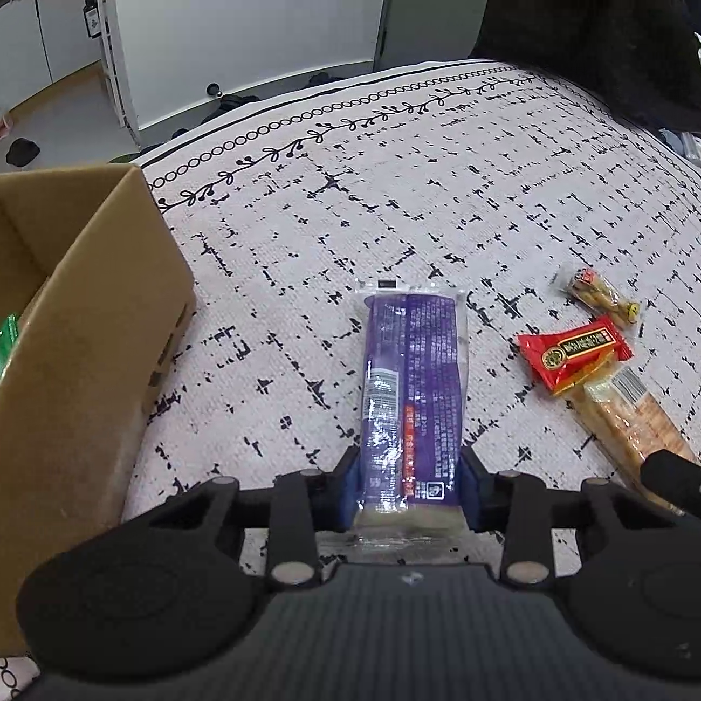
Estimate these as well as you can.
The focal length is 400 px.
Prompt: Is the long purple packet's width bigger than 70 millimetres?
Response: no

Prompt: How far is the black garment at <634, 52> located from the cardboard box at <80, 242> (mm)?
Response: roughly 552 millimetres

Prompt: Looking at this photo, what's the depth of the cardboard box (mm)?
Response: roughly 96 millimetres

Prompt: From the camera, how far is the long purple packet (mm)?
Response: roughly 152 millimetres

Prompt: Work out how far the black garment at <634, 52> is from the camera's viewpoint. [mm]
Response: roughly 318 millimetres

